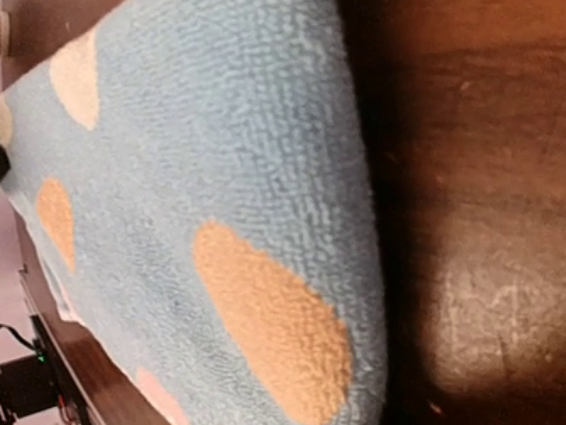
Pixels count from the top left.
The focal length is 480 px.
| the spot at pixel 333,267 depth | 7.5 cm. |
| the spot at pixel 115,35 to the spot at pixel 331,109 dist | 6.8 cm. |
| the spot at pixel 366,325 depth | 7.6 cm. |
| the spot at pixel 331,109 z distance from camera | 7.0 cm. |
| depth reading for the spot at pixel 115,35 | 10.7 cm. |
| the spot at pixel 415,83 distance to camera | 7.0 cm. |
